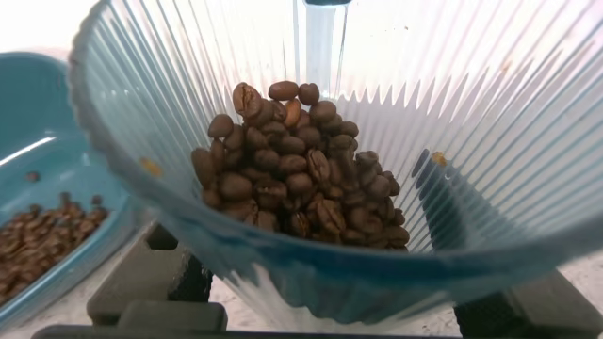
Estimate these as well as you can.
distance between the spot at pixel column 61, row 227 and the teal bowl at column 38, row 122: 10.1 cm.
sensor-to-spot at pixel column 22, row 271 distance: 24.5 cm.
the teal bowl at column 38, row 122 camera distance: 28.1 cm.
the spot at pixel column 38, row 143 z-depth: 29.5 cm.
